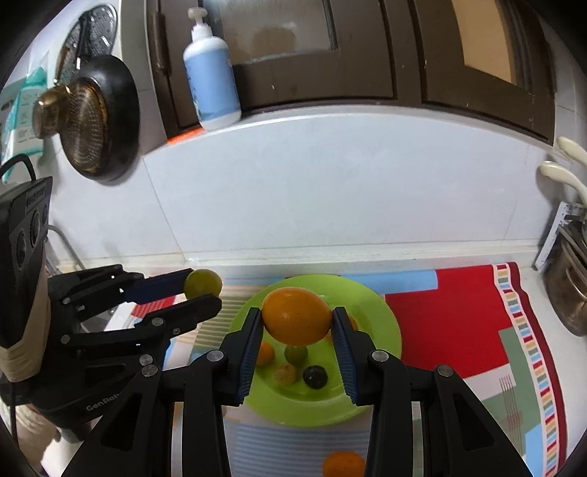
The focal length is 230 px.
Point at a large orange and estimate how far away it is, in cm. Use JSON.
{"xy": [296, 321], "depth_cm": 10.3}
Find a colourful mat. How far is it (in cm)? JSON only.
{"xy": [477, 330], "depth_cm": 23.1}
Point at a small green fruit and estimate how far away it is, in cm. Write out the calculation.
Position in the image: (295, 353)
Edge pixels: (284, 355), (307, 356)
Size in pixels = sqrt((307 - 284)^2 + (356 - 355)^2) = 23 px
True size: about 2.6 cm
Distance from the camera = focal length * true size / size in pixels = 230 * 2.6 / 23 = 26.0 cm
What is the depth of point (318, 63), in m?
0.23
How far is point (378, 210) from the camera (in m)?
0.29
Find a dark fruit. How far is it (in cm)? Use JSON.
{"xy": [314, 376], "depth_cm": 21.4}
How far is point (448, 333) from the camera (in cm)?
24.3
